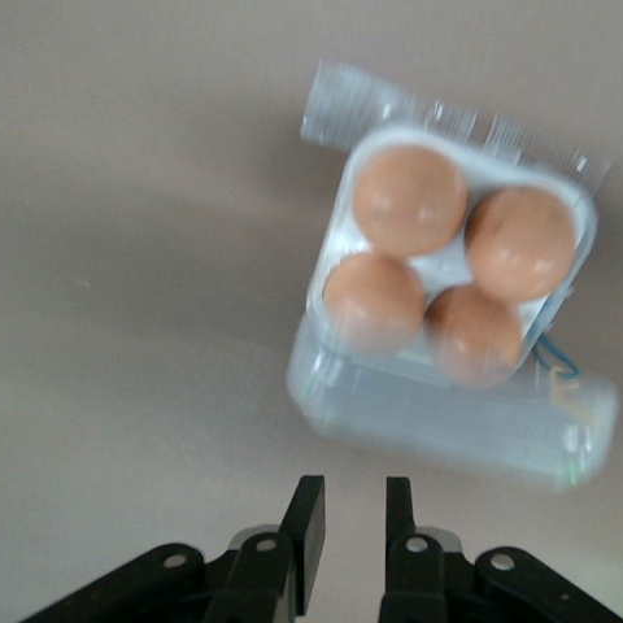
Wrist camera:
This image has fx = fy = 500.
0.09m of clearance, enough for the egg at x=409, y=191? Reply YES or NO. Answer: YES.
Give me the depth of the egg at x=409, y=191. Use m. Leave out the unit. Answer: 0.178
